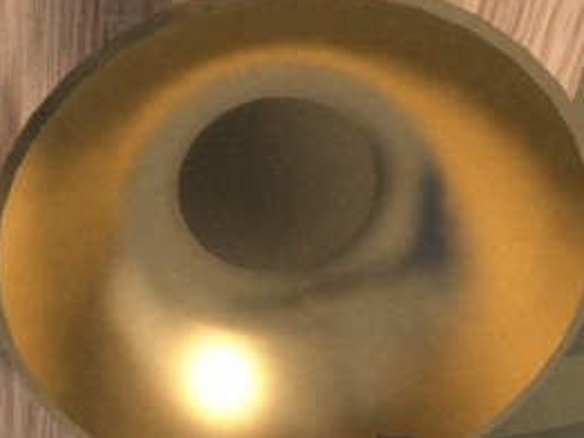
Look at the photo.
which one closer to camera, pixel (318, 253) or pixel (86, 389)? Pixel (86, 389), it seems.
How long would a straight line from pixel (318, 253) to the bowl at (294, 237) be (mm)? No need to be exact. Around 9mm, point to point.
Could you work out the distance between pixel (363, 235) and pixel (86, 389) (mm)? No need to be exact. It's about 86mm.
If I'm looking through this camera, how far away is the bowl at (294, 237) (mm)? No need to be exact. The camera is 221mm from the bowl at (294, 237).
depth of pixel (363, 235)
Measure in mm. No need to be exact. The camera is 223mm from pixel (363, 235).
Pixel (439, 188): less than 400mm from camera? Yes
